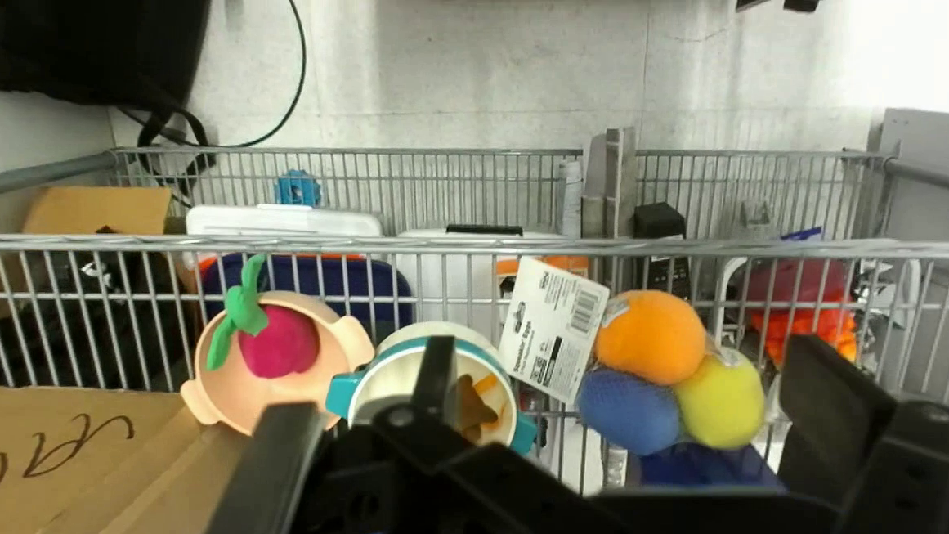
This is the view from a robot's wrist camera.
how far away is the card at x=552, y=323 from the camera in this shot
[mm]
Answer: about 467 millimetres
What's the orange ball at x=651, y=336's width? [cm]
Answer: about 8.1 centimetres
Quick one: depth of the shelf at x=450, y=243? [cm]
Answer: about 49.0 centimetres
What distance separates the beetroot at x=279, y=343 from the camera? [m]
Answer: about 0.435 metres
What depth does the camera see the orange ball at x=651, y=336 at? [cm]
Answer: about 43.2 centimetres
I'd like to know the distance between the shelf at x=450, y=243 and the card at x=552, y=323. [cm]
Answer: about 10.7 centimetres
